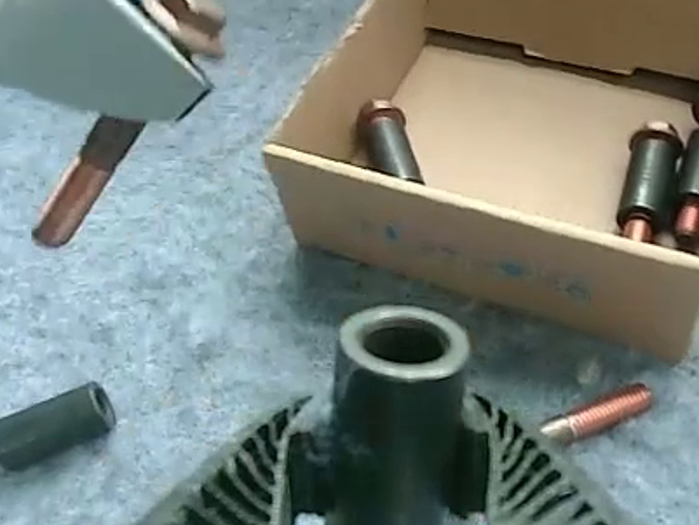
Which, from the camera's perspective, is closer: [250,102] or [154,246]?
[154,246]

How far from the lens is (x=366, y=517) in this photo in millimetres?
111

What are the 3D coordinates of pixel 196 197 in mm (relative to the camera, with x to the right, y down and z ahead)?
(-63, -27, 336)

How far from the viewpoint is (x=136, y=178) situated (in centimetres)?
34.8

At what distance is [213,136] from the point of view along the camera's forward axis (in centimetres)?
35.7

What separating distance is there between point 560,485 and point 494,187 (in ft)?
0.72

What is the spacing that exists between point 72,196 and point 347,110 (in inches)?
5.46

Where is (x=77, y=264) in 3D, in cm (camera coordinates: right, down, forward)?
(-10.6, 0.1, 32.4)

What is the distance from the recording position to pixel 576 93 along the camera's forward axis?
13.07 inches

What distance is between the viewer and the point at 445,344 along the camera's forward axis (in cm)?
10.9

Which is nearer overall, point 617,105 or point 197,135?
point 617,105

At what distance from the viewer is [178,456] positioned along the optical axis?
26.5 centimetres

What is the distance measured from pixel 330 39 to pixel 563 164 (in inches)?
5.54

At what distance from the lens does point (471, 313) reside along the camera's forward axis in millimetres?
277

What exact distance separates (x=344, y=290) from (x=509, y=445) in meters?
0.19

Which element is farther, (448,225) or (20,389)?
(20,389)

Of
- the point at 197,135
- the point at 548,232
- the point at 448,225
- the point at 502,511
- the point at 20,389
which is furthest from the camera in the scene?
the point at 197,135

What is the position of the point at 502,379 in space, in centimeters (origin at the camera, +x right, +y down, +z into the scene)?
(5.1, 3.9, 25.9)

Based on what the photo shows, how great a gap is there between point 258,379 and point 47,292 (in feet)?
0.32

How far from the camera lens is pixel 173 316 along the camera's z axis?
0.30 metres

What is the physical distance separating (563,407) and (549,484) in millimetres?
156

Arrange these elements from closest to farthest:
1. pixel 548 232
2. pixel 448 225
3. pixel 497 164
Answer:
pixel 548 232 → pixel 448 225 → pixel 497 164

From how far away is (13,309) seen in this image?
31.6cm
